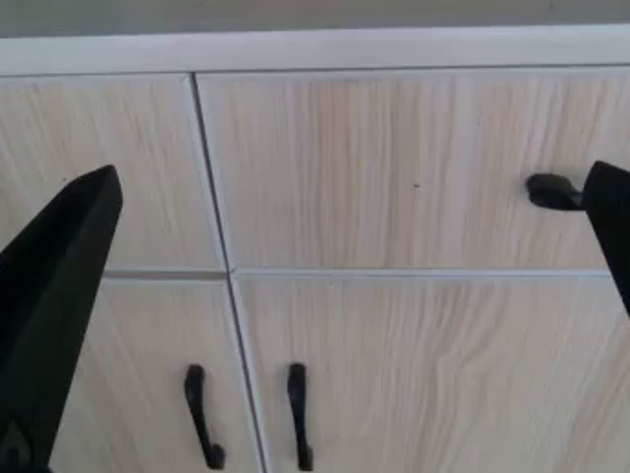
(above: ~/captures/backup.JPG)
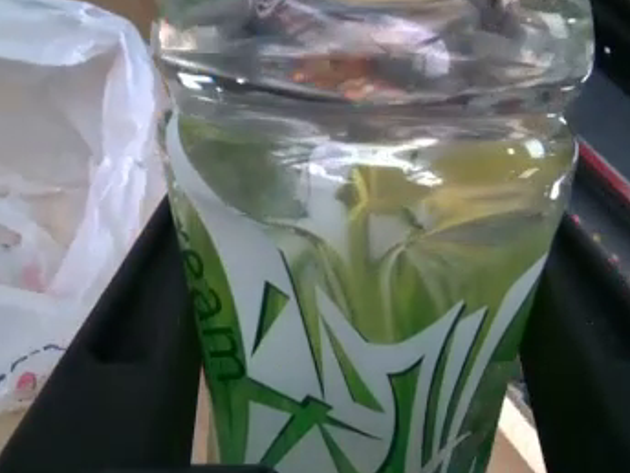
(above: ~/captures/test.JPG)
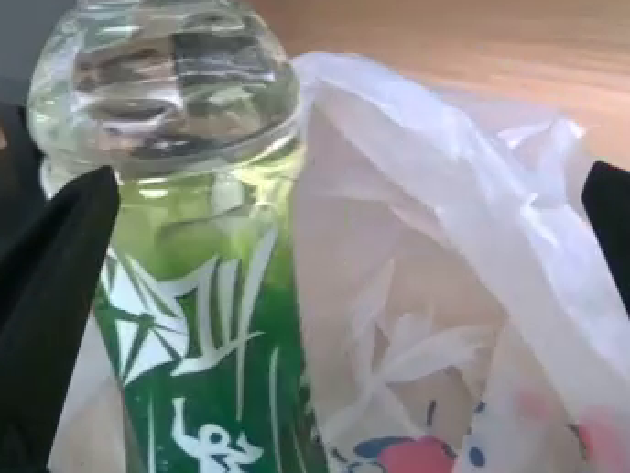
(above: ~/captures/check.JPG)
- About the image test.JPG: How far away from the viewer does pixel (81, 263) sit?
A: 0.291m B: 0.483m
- A
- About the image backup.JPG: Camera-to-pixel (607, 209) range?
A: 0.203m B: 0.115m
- B
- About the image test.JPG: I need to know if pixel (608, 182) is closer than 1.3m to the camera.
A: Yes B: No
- B
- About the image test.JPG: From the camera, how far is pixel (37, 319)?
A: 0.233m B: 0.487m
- A
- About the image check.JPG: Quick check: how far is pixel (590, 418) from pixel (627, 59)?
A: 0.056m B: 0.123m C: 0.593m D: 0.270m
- D
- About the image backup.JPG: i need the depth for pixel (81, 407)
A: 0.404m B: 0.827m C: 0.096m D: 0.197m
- A
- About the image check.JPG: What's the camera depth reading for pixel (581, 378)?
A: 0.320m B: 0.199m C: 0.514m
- B
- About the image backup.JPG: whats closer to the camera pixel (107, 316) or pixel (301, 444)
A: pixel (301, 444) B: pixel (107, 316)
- B
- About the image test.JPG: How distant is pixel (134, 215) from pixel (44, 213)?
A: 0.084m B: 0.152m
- A
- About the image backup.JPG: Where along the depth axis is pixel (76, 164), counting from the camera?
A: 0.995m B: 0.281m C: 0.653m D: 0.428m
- B
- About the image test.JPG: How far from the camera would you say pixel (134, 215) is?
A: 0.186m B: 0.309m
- B
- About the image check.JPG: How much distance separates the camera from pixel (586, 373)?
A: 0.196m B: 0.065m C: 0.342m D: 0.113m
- A
